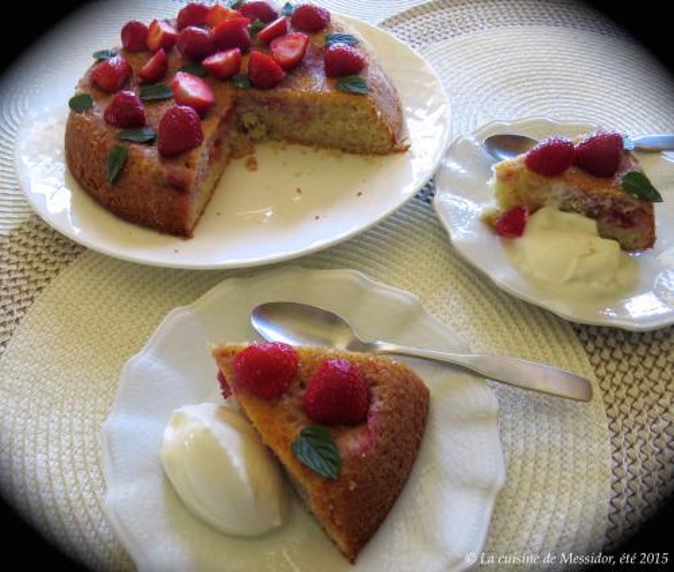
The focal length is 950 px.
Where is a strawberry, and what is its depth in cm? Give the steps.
Position in the image: (337, 394)
Endpoints: (333, 424), (341, 359)
Apparent size = sqrt((341 - 333)**2 + (424 - 359)**2) = 65 px
Real size ~ 3.0 cm
Depth = focal length * real size / apparent size = 950 * 3.0 / 65 = 43.8 cm
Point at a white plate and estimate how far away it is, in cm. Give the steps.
Position in the image: (246, 194)
Endpoints: (31, 203), (440, 158)
Apparent size = sqrt((440 - 31)**2 + (203 - 158)**2) = 411 px
Real size ~ 24.7 cm
Depth = focal length * real size / apparent size = 950 * 24.7 / 411 = 57.1 cm
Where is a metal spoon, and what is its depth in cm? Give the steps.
Position in the image: (345, 337)
Endpoints: (251, 316), (591, 389)
Apparent size = sqrt((591 - 251)**2 + (389 - 316)**2) = 348 px
Real size ~ 17.9 cm
Depth = focal length * real size / apparent size = 950 * 17.9 / 348 = 48.9 cm
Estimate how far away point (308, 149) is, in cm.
62.9
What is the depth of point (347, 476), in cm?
42.4
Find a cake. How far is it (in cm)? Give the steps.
Position in the image: (345, 422)
Endpoints: (256, 344), (396, 498)
Apparent size = sqrt((396 - 256)**2 + (498 - 344)**2) = 208 px
Real size ~ 9.6 cm
Depth = focal length * real size / apparent size = 950 * 9.6 / 208 = 43.8 cm
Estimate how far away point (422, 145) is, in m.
0.593
